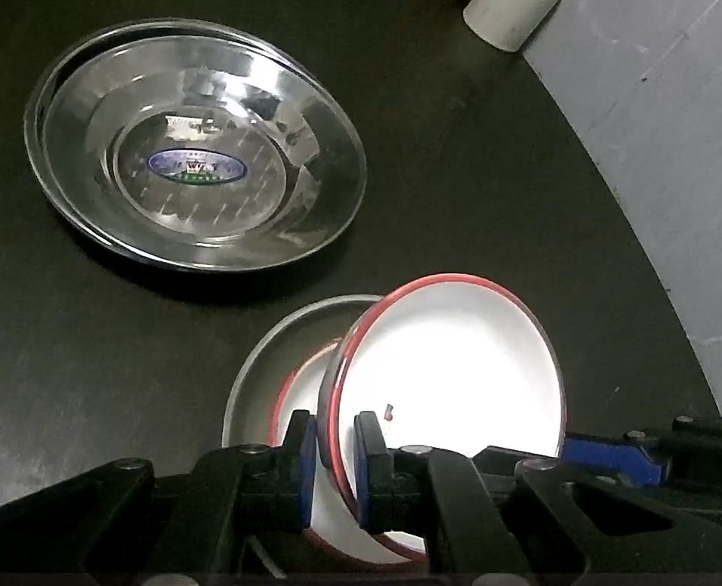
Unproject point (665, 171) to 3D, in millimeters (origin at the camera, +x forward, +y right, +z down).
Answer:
(414, 255, -100)

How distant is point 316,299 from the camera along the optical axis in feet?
0.894

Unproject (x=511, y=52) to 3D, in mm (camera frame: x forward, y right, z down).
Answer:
(505, 150, -235)

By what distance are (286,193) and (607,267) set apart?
256 millimetres

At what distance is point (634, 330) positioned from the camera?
0.377 m

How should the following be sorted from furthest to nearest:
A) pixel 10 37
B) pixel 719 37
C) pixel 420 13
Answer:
pixel 420 13, pixel 719 37, pixel 10 37

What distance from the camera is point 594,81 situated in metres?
0.458

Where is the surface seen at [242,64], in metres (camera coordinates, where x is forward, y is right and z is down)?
(0.292, -0.065, -0.128)

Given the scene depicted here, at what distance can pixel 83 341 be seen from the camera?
21.2 centimetres

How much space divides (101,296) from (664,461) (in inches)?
9.37

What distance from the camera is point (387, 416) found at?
0.184m

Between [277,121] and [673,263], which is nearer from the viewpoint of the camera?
[277,121]

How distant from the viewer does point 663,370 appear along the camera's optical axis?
0.375m

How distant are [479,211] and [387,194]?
0.069 metres

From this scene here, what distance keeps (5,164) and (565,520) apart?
0.272 m

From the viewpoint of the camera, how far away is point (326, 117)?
29.4cm

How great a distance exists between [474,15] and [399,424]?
438 mm

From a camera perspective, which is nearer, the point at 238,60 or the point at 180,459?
the point at 180,459

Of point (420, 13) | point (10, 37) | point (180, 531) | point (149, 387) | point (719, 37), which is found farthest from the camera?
point (420, 13)

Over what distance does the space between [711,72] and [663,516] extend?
42.5cm

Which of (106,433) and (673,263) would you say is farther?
(673,263)

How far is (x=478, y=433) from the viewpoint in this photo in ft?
0.629

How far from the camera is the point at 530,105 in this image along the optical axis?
466 millimetres
